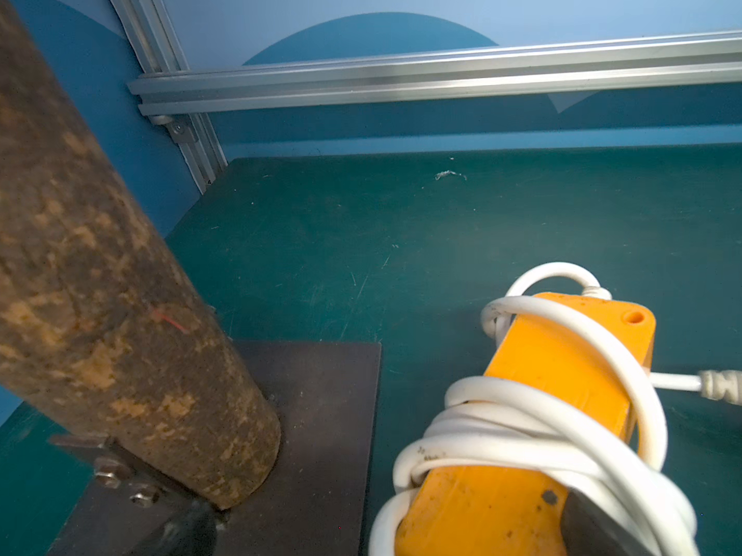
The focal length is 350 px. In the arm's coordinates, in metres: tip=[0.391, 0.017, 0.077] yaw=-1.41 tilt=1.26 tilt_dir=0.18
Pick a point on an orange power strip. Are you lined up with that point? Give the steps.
Orange power strip: at (556, 375)
Spot straight below the gripper: (384, 498)
Offset right in the picture ≈ 0.055 m
Offset up in the picture ≈ 0.030 m
Picture right, in the arm's axes = (cos(yaw), sin(yaw)) = (cos(-1.41), sin(-1.41)) = (0.160, -0.987)
Picture up, in the arm's axes = (-sin(yaw), cos(yaw)) = (0.987, 0.160)
Move = offset right · picture right + offset up · picture up = 0.055 · (0.160, -0.987) + 0.030 · (0.987, 0.160) = (0.038, -0.049) m
Target = tip + move = (0.391, 0.017) + (0.038, -0.049) = (0.429, -0.032) m
Length of the move = √(0.038² + (-0.049)²) = 0.062 m
Lined up (within 0.02 m)? 0.062 ≥ 0.02, so no
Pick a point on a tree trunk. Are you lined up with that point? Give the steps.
Tree trunk: at (54, 234)
Spot straight below the gripper: (384, 498)
Offset right in the picture ≈ -0.067 m
Offset up in the picture ≈ 0.031 m
Picture right, in the arm's axes = (cos(yaw), sin(yaw)) = (cos(-1.41), sin(-1.41)) = (0.160, -0.987)
Picture up, in the arm's axes = (-sin(yaw), cos(yaw)) = (0.987, 0.160)
Move = offset right · picture right + offset up · picture up = -0.067 · (0.160, -0.987) + 0.031 · (0.987, 0.160) = (0.020, 0.071) m
Target = tip + move = (0.391, 0.017) + (0.020, 0.071) = (0.411, 0.088) m
Length of the move = √(0.020² + 0.071²) = 0.074 m
Lined up (within 0.02 m)? 0.074 ≥ 0.02, so no
